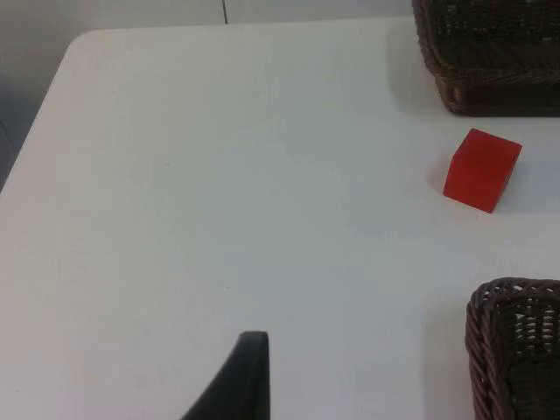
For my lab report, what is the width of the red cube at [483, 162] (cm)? approx. 5.1cm
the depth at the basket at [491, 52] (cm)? approx. 65.2cm
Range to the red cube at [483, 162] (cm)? approx. 48.4cm
